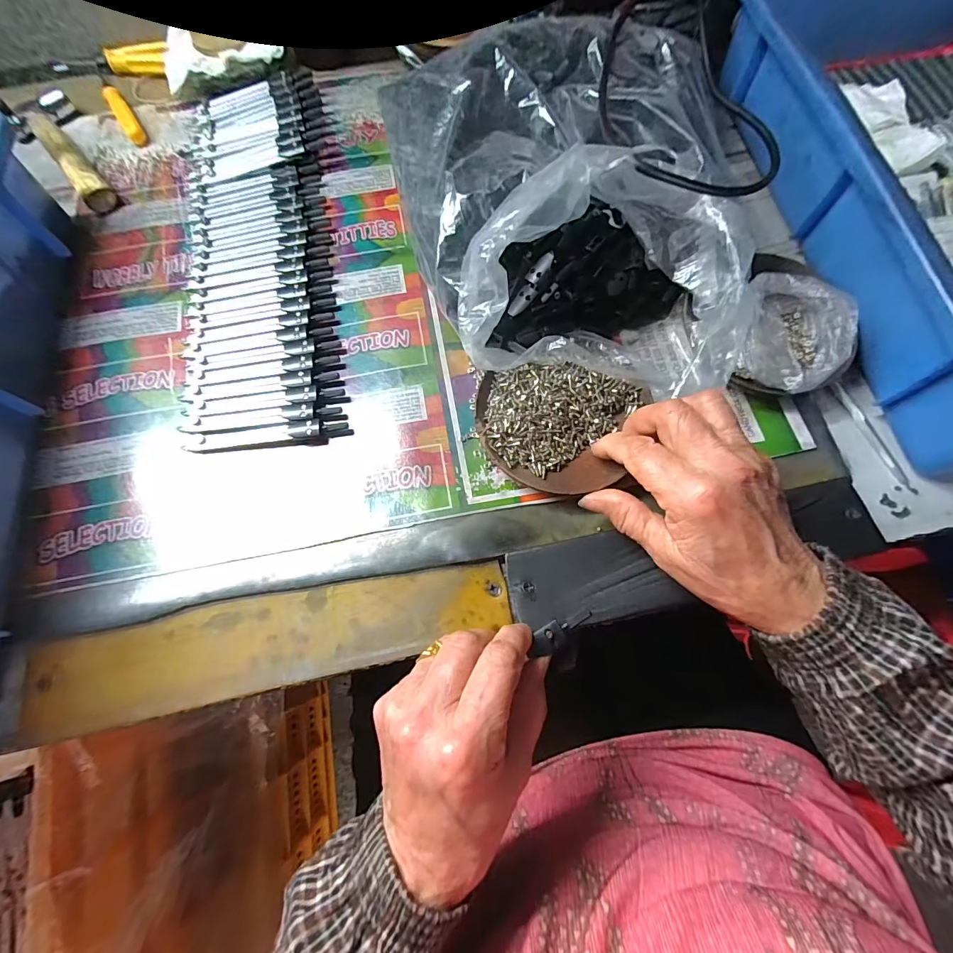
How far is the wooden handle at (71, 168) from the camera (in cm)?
37.4
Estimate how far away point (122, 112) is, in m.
0.389
